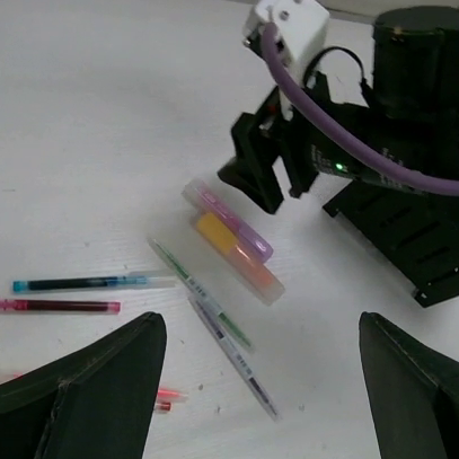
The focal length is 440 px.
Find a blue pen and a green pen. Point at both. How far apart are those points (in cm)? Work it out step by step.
Blue pen: at (160, 277), depth ≈ 43.1 cm
Green pen: at (196, 288), depth ≈ 44.1 cm
Offset across the image ≈ 3.5 cm
Depth offset = 44.1 − 43.1 = 1.0 cm
Total distance = √(offset across the image² + depth offset²) = √(3.5² + 1.0²) = 3.6 cm
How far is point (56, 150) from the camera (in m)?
0.429
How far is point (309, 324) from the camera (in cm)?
48.7
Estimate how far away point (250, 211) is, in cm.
50.2
